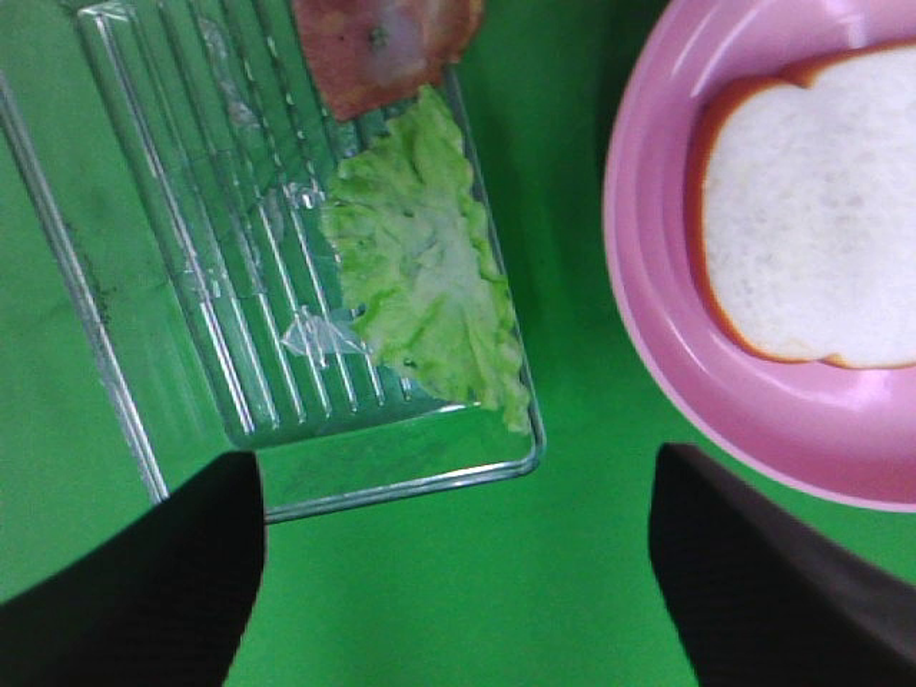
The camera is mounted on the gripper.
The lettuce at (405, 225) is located 0.150 metres from the end effector's fingertips.
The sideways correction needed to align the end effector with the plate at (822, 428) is 0.131 metres to the right.
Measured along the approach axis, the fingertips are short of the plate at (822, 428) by 0.117 metres.
